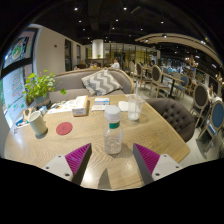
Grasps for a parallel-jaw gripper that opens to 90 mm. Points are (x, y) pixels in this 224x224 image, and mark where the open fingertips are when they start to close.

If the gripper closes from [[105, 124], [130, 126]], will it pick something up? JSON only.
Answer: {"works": false, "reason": "slips"}

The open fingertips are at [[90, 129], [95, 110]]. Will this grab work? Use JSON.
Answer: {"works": false, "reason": "misses"}

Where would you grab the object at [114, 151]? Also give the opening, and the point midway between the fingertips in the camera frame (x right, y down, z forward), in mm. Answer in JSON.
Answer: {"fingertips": [[100, 119], [124, 120]], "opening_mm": 62, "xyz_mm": [1, 21, 221]}

